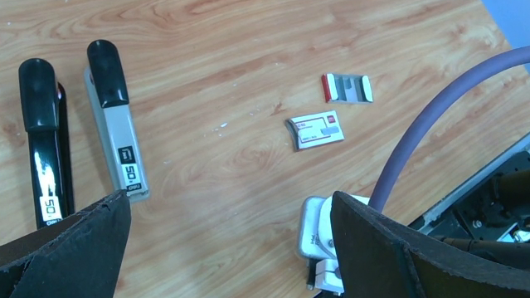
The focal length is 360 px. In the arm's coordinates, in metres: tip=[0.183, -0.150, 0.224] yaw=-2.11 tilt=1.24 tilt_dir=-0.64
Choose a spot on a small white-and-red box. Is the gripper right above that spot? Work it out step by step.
Small white-and-red box: pixel (316, 129)
Going straight down, the gripper lands at: (161, 243)
Offset right in the picture ≈ 0.172 m
Offset up in the picture ≈ 0.140 m
Picture right, in the arm's axes = (cos(yaw), sin(yaw)) = (cos(-2.11), sin(-2.11)) = (-0.513, -0.858)
Picture up, in the arm's axes = (-sin(yaw), cos(yaw)) = (0.858, -0.513)
Move = offset right × picture right + offset up × picture up = 0.172 × (-0.513, -0.858) + 0.140 × (0.858, -0.513) = (0.032, -0.219) m
New position = tip + move = (0.183, -0.150) + (0.032, -0.219) = (0.215, -0.369) m
Length of the move = √(0.032² + (-0.219)²) = 0.221 m
Lined up (within 0.02 m)? 0.221 ≥ 0.02, so no
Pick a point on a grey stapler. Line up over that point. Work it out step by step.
Grey stapler: pixel (116, 123)
Going straight down, the gripper lands at: (161, 243)
Offset right in the picture ≈ -0.054 m
Offset up in the picture ≈ 0.098 m
Picture right, in the arm's axes = (cos(yaw), sin(yaw)) = (cos(-2.11), sin(-2.11)) = (-0.513, -0.858)
Picture up, in the arm's axes = (-sin(yaw), cos(yaw)) = (0.858, -0.513)
Move = offset right × picture right + offset up × picture up = -0.054 × (-0.513, -0.858) + 0.098 × (0.858, -0.513) = (0.112, -0.004) m
New position = tip + move = (0.183, -0.150) + (0.112, -0.004) = (0.295, -0.154) m
Length of the move = √(0.112² + (-0.004)²) = 0.112 m
Already lined up (within 0.02 m)? 0.112 ≥ 0.02, so no
